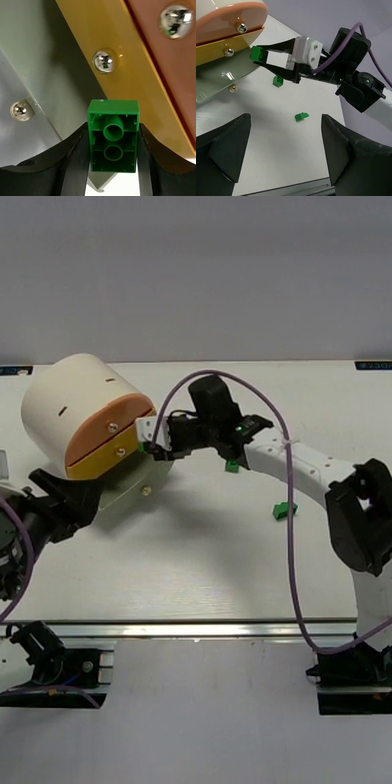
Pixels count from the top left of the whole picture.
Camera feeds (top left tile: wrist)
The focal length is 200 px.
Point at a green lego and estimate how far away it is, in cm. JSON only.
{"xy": [113, 142], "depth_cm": 13.1}
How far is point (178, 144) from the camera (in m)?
0.17
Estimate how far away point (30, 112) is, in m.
0.20
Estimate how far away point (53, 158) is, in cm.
8.2
